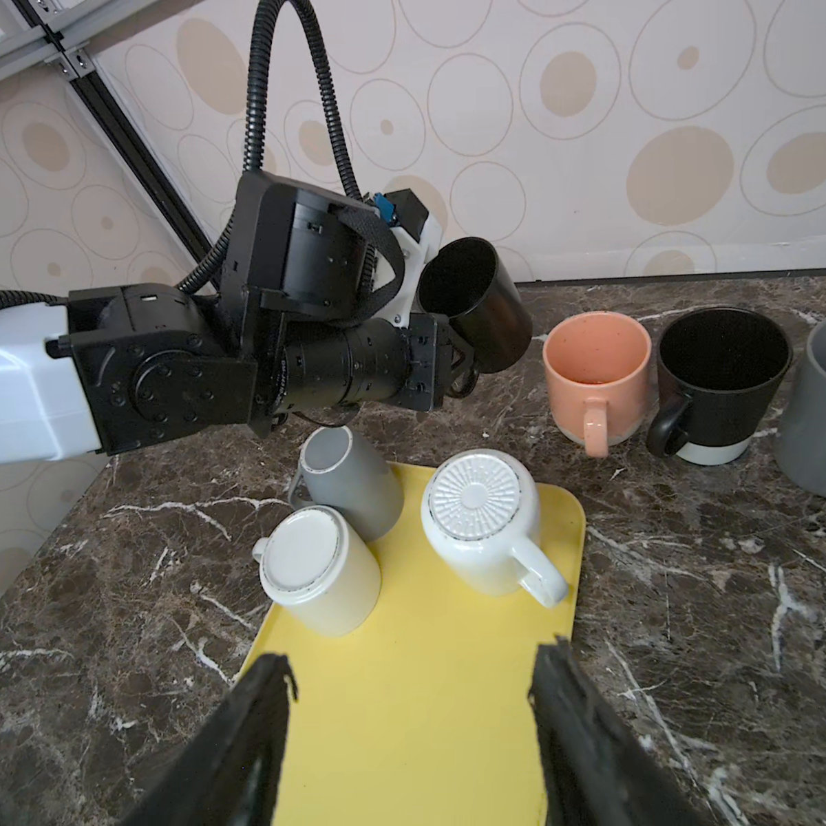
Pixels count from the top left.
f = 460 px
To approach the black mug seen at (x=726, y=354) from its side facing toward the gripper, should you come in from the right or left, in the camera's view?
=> Left.
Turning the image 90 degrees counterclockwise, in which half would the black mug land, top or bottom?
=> Top.
